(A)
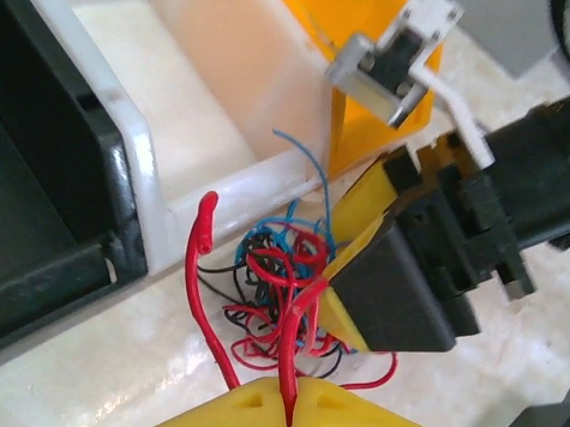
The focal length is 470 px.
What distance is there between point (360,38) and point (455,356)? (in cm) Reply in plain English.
I get 21.1 centimeters.

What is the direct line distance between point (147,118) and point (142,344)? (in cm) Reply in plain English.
Around 12.8 centimeters, point to point.

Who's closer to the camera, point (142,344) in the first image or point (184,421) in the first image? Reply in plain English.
Looks like point (184,421) in the first image.

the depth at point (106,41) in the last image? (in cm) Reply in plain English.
Maybe 28.1 centimeters.

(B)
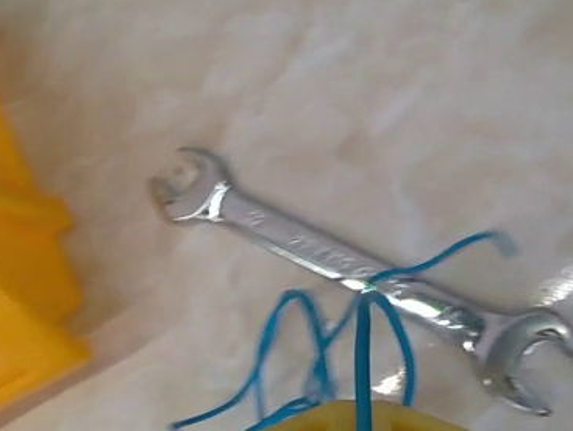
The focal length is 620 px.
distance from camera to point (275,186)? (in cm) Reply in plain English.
Roughly 20.9 centimeters.

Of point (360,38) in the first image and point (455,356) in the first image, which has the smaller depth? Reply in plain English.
It's point (360,38) in the first image.

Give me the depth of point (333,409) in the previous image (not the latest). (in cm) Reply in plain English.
The depth is 7.7 centimeters.

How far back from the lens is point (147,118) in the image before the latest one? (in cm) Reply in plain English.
The camera is 27.0 centimeters from point (147,118) in the image before the latest one.

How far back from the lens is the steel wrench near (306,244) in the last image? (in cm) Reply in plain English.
Depth: 20.0 centimeters.

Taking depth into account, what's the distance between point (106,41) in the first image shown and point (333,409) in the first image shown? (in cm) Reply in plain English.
It's about 26.9 centimeters.

